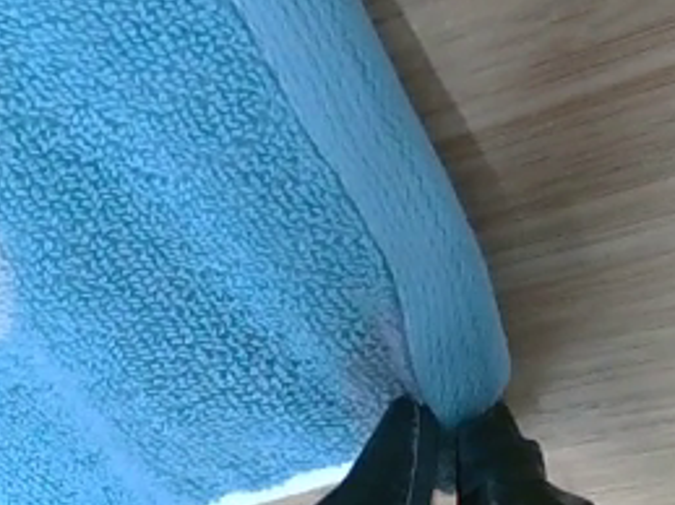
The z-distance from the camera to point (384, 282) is 5.3 in.
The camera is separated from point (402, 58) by 4.6 in.
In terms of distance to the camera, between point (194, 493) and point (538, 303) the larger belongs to point (194, 493).
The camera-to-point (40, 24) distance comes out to 4.9 in.
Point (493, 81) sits 4.5 in from the camera.
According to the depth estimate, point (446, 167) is 4.8 in from the camera.
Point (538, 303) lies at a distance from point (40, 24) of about 2.7 in.
